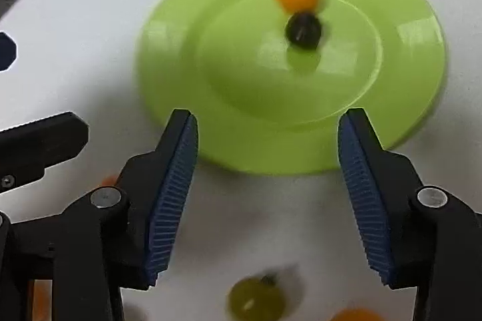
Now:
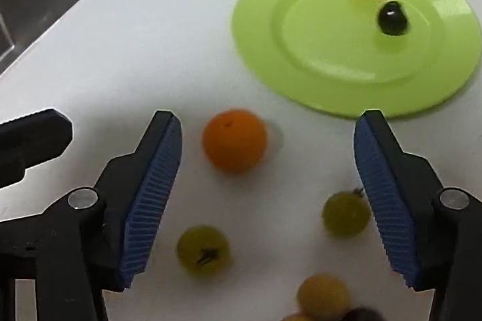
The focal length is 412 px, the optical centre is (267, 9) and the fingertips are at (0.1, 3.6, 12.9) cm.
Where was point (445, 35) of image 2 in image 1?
[401, 38]
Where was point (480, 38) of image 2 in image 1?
[441, 39]
